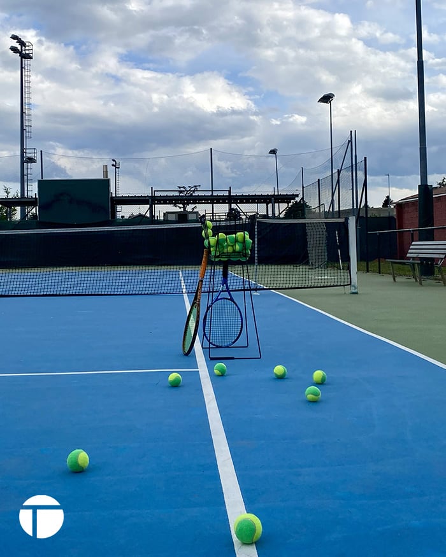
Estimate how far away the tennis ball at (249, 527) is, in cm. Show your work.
Endpoints: (248, 513), (248, 545)
Actual span: about 12.9 cm
Span in pixels = 545 - 513 = 32 px
Focal length: about 620 px
Depth = focal length * actual span / span in pixels = 620 * 12.9 / 32 = 249.9 cm
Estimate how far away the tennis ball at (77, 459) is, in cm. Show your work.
Endpoints: (77, 449), (77, 472)
Actual span: about 12.4 cm
Span in pixels = 472 - 449 = 23 px
Depth = focal length * actual span / span in pixels = 620 * 12.4 / 23 = 334.3 cm
